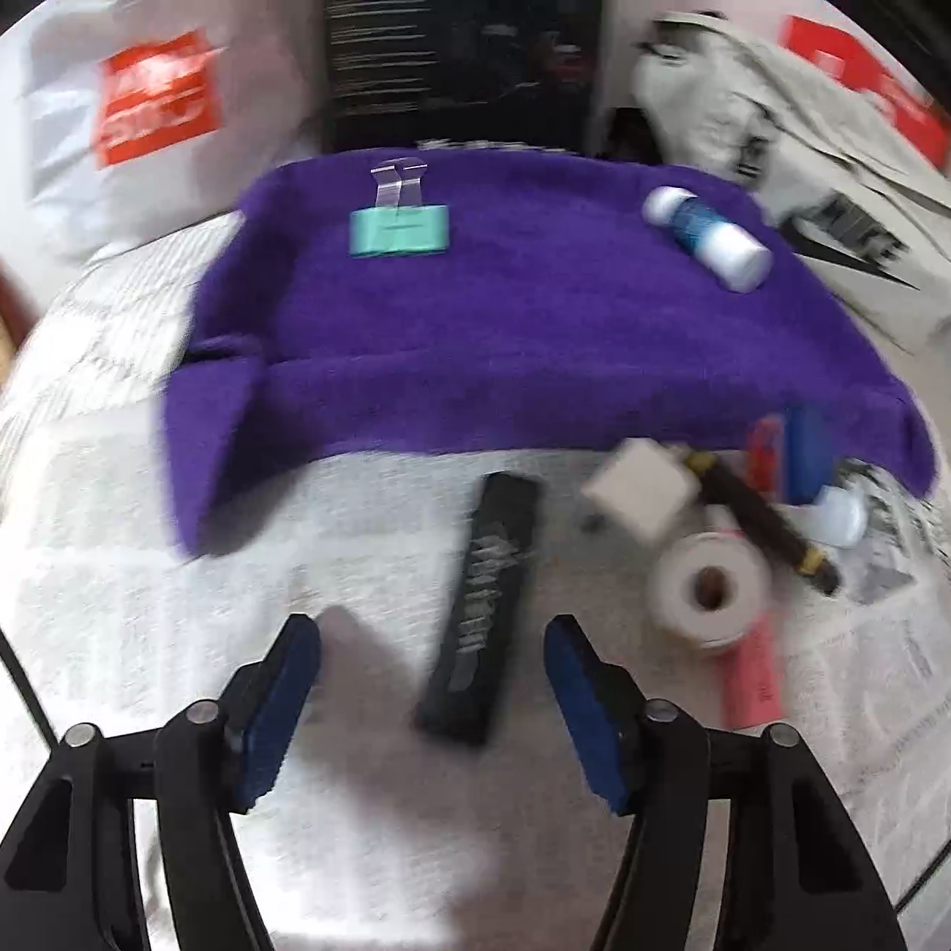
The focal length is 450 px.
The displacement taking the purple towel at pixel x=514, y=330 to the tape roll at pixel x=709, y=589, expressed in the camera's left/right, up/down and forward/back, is 4 cm to the right, 10 cm down and 7 cm back.
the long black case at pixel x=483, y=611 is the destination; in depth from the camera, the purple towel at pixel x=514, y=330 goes closer
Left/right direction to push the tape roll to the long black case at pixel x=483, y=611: left.
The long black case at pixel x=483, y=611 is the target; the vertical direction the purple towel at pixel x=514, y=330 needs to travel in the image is down.
